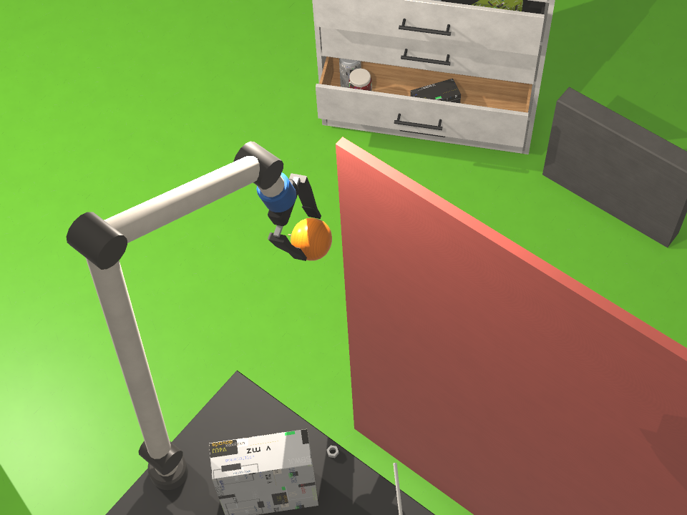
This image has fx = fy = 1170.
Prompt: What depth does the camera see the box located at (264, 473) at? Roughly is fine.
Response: Approximately 1.9 m.

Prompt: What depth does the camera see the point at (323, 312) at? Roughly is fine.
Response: Approximately 3.4 m.

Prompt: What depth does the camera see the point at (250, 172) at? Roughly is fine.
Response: Approximately 1.7 m.

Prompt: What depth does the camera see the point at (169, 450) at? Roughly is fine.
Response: Approximately 2.0 m.

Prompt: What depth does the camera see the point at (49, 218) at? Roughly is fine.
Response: Approximately 3.6 m.

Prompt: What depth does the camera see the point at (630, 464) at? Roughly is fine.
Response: Approximately 2.2 m.

